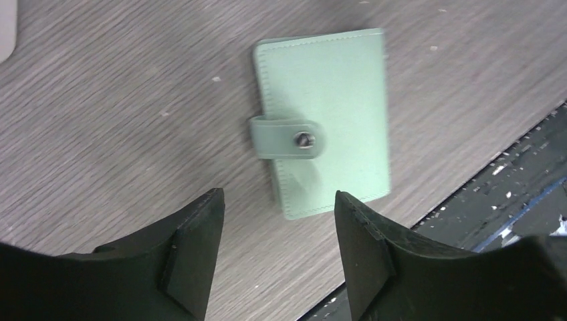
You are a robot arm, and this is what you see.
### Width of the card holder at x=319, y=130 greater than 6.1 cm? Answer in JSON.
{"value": true}

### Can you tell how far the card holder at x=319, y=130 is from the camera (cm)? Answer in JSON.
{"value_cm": 16.6}

